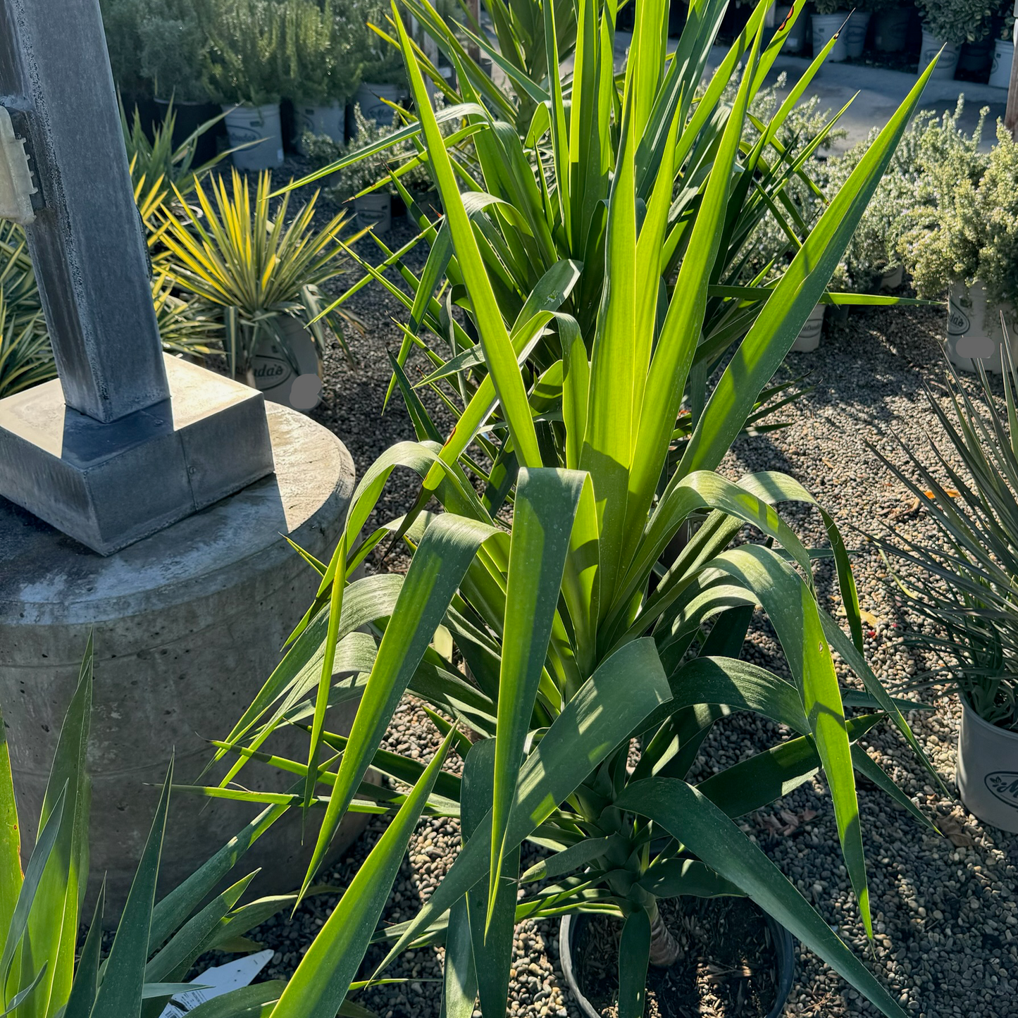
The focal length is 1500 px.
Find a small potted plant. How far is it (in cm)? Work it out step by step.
Pixel: (276, 288)
Edge pixels: (213, 182), (317, 402)
Apparent size = sqrt((317 - 213)^2 + (402 - 182)^2) = 243 px
Actual size ≈ 60.0 cm
Distance from the camera = focal length * actual size / apparent size = 1500 * 60.0 / 243 = 370.4 cm
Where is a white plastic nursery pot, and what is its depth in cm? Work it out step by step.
Pixel: (289, 368)
Edge pixels: (282, 315), (296, 409)
Apparent size = sqrt((296 - 282)^2 + (409 - 315)^2) = 95 px
Actual size ≈ 23.9 cm
Distance from the camera = focal length * actual size / apparent size = 1500 * 23.9 / 95 = 377.4 cm
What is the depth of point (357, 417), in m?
3.830
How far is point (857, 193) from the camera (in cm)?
198.7
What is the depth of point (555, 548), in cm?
185.1
